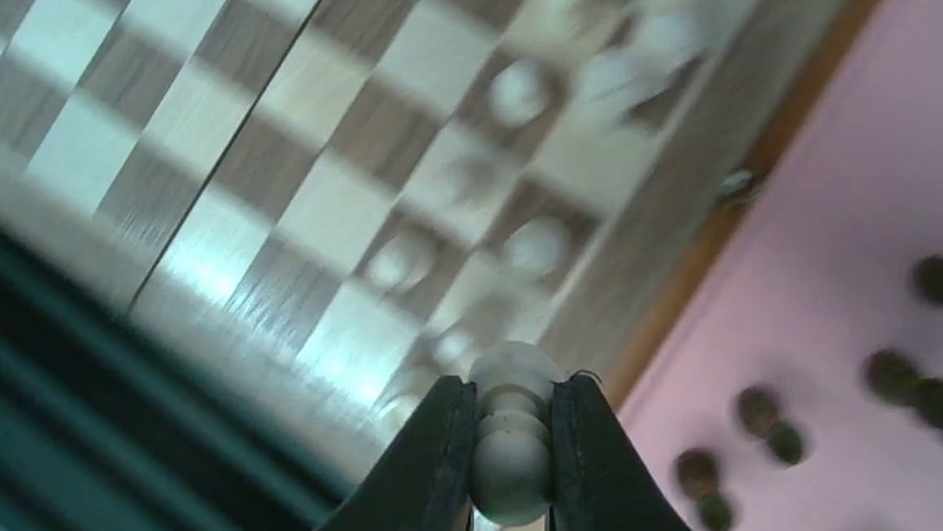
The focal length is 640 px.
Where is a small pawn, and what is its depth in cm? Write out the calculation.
Location: (518, 92)
Edges: (492, 112), (545, 77)
Apparent span = sqrt((545 - 492)^2 + (112 - 77)^2) = 64 px
True span ≈ 2.1 cm
Distance from the camera = focal length * true span / apparent span = 640 * 2.1 / 64 = 21.0 cm
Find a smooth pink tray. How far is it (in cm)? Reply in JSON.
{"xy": [911, 162], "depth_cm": 21.8}
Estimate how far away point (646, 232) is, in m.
0.204
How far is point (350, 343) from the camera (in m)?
0.209
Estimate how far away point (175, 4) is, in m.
0.217
